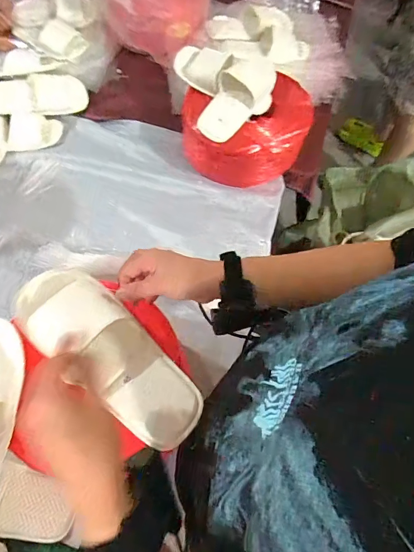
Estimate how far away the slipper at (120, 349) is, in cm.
47.9
